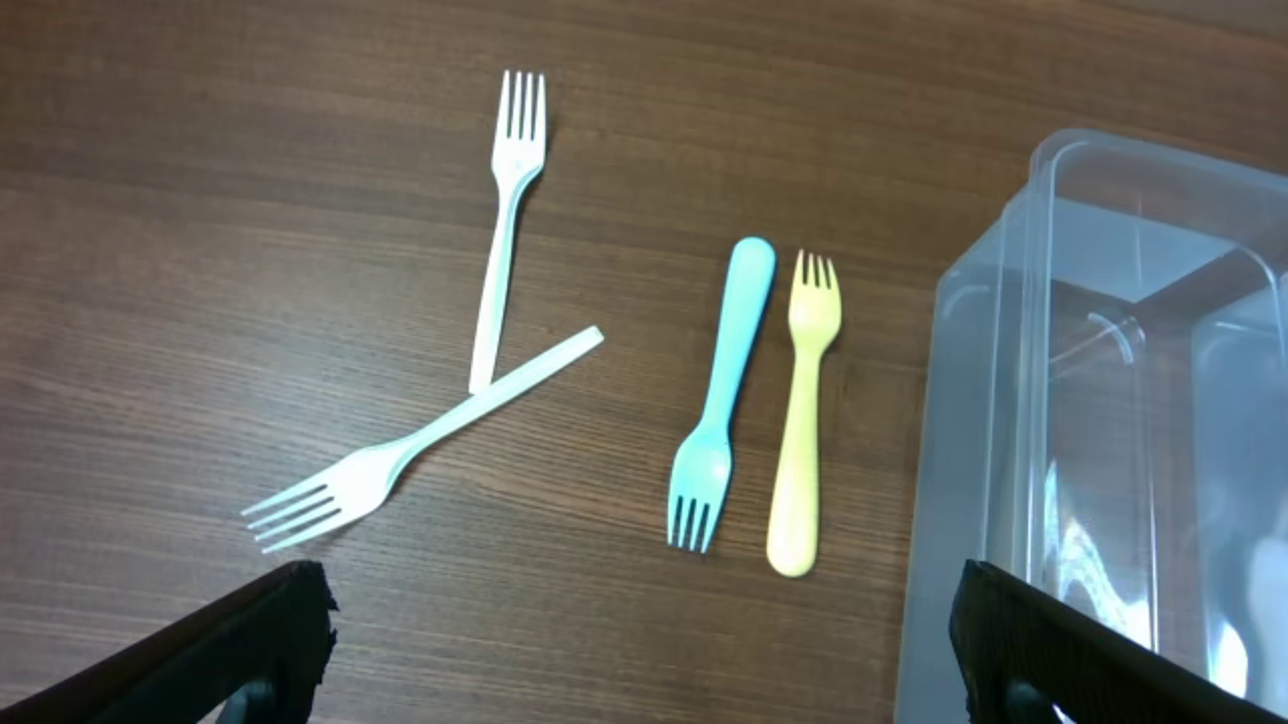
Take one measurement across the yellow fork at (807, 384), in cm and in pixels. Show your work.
Actual size ≈ 15.8 cm
Opposite edges: (789, 576), (820, 258)
Size in the image = sqrt((820 - 789)^2 + (576 - 258)^2) = 320 px
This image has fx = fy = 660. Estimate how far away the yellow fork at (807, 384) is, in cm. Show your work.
Distance from the camera = focal length * actual size / size in the image = 660 * 15.8 / 320 = 32.6 cm
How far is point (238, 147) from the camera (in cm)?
33.4
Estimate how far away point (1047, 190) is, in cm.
24.5
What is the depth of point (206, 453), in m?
0.283
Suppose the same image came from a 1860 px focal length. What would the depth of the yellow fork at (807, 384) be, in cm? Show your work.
Distance from the camera = focal length * actual size / size in the image = 1860 * 15.8 / 320 = 91.8 cm
